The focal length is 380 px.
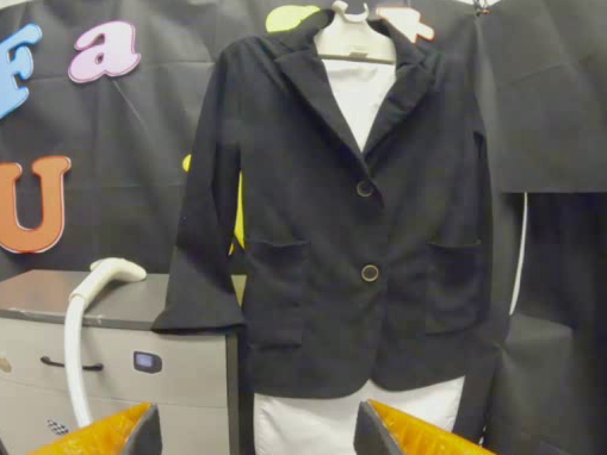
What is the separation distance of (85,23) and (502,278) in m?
1.501

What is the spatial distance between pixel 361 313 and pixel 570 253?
0.754 metres

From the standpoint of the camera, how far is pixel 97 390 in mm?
493

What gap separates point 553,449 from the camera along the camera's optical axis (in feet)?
2.395

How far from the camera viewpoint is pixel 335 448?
1.607 ft

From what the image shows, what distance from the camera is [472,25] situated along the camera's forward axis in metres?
1.065

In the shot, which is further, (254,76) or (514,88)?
(514,88)

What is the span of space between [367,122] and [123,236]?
697mm

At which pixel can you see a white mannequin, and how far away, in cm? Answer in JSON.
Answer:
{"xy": [354, 82], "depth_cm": 54.5}

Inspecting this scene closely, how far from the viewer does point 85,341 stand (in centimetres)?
48.3

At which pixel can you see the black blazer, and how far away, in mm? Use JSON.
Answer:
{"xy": [342, 219], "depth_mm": 513}

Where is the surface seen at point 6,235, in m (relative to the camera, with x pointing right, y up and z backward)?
(-0.815, -0.004, -0.829)

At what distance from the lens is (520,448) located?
0.841 metres

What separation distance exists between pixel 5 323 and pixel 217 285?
37.0 cm

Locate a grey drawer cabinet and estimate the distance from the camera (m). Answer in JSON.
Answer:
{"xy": [111, 386], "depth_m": 0.497}

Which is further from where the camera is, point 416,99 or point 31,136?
point 31,136

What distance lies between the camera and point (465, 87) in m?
0.561

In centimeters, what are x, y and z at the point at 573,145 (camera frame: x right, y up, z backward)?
(67.2, 24.7, -75.2)

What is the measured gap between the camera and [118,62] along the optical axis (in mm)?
855

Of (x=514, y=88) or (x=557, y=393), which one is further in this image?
(x=514, y=88)
